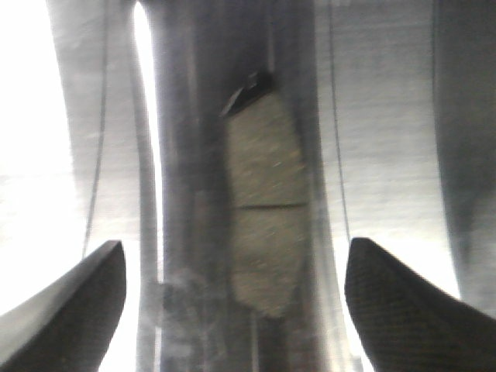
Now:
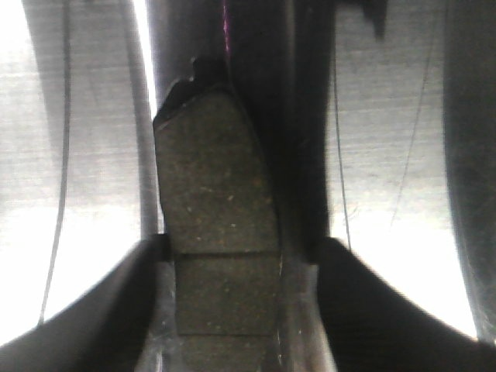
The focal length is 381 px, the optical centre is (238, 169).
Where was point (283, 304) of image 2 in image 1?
[308, 258]
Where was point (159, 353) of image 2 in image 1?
[214, 297]
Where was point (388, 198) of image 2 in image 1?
[383, 172]
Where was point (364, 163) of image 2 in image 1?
[365, 146]
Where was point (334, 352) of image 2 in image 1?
on the gripper
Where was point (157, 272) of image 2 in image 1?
on the gripper
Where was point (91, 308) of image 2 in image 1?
on the gripper
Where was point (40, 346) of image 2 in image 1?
on the gripper
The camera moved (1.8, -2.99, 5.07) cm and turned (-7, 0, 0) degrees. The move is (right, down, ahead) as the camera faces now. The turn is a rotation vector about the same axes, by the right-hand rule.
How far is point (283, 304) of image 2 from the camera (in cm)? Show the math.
Same point in image 1: (308, 258)
Lens distortion: small
Without the rotation = (308, 258) rotated by (7, 0, 0) degrees = (307, 210)
Shift in y = 210 - 304 = -94 px
Pixels from centre = 210 - 169 = 41 px
Depth = (focal length · move down - pixels from centre · move ahead) / shift = (381 · (-2.99) - 41 · 5.07) / (-94) = (-1139.19 - 207.87) / (-94) = -1347.06 / (-94) = 14.3 cm
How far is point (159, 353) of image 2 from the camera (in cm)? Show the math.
Same point in image 1: (214, 297)
Lens distortion: small
Without the rotation = (214, 297) rotated by (7, 0, 0) degrees = (215, 247)
Shift in y = 247 - 353 = -106 px
Pixels from centre = 247 - 169 = 78 px
Depth = (focal length · move down - pixels from centre · move ahead) / shift = (381 · (-2.99) - 78 · 5.07) / (-106) = (-1139.19 - 395.46) / (-106) = -1534.65 / (-106) = 14.5 cm
